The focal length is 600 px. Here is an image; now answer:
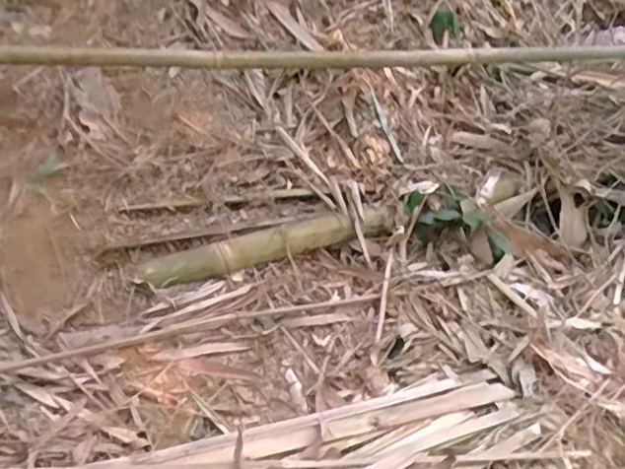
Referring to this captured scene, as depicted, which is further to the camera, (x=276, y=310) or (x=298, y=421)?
(x=276, y=310)

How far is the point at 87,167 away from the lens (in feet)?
3.952

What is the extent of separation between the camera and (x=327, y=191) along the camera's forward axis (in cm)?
127.0

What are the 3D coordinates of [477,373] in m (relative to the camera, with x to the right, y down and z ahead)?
(0.296, 0.250, 1.078)

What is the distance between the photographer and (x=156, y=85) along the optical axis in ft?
4.399

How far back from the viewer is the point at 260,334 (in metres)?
1.091

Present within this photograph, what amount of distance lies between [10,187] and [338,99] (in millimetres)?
736

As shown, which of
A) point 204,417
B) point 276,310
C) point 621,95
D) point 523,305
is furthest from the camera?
point 621,95

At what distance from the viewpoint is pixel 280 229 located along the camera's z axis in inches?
47.50

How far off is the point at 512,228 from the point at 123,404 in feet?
2.919

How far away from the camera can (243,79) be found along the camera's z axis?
1387 mm

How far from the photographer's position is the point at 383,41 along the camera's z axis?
1.515 m

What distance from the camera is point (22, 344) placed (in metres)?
0.963

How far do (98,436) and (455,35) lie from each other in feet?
4.370

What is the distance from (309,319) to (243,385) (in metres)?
0.199

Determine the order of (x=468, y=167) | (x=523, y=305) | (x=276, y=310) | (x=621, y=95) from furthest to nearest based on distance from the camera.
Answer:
(x=621, y=95) → (x=468, y=167) → (x=523, y=305) → (x=276, y=310)

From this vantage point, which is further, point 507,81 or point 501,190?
point 507,81

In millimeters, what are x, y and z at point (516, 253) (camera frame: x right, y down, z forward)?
(448, 42, 1323)

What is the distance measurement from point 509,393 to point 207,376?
51.7cm

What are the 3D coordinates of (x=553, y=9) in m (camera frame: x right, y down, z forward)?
(0.760, -0.711, 1.899)

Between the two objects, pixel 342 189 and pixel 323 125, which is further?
pixel 323 125

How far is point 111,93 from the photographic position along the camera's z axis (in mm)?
1292

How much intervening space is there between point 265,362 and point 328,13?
38.71 inches
